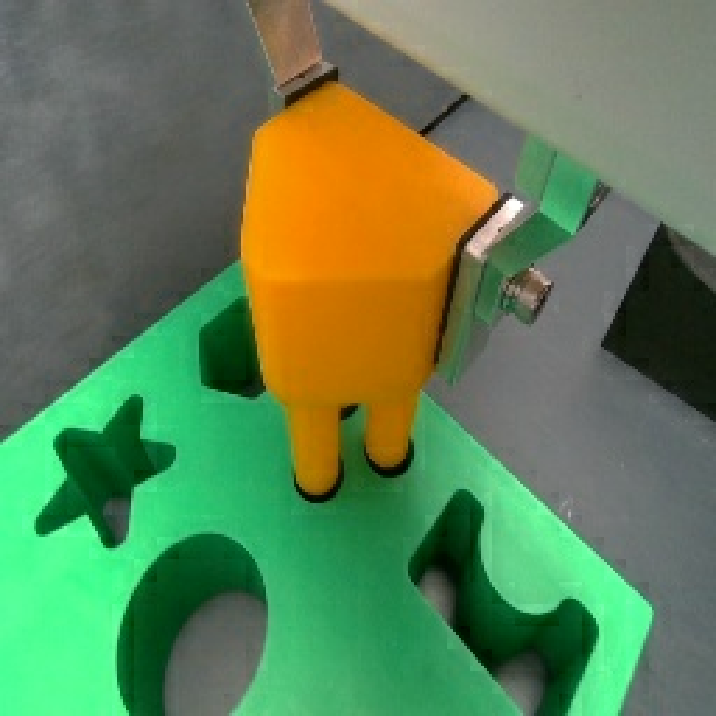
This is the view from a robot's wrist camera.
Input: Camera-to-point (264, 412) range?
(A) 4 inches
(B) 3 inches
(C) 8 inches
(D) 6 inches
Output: C
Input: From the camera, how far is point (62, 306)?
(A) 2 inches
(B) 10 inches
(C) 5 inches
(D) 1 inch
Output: B
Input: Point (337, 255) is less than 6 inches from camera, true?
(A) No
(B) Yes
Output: B
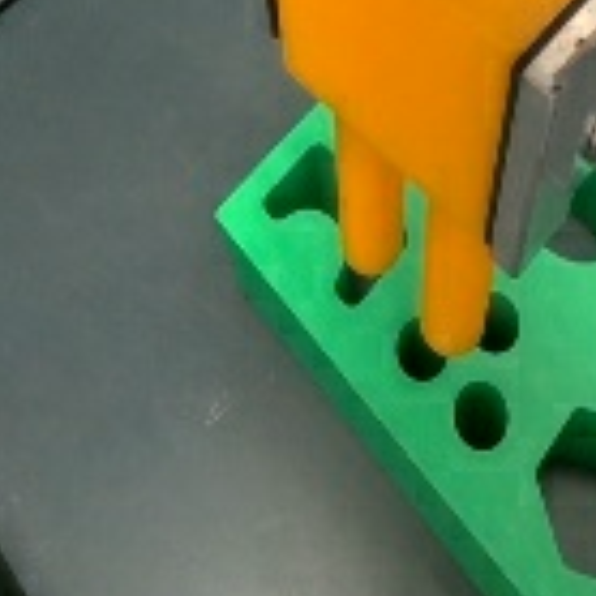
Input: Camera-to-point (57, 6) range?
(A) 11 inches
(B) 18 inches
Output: B
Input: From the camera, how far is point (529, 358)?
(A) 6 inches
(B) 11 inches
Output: B
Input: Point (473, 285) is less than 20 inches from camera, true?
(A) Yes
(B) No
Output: A
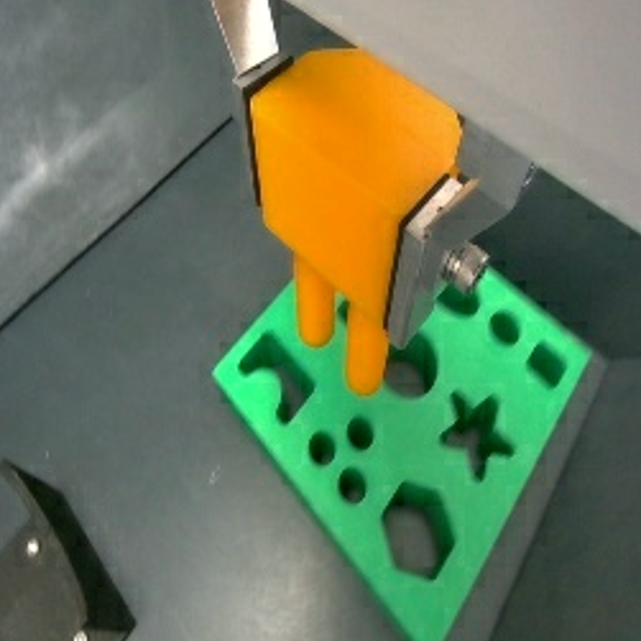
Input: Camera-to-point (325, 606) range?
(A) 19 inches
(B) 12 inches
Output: B
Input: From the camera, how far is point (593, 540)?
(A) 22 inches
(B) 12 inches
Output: B
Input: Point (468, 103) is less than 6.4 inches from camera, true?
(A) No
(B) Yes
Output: B
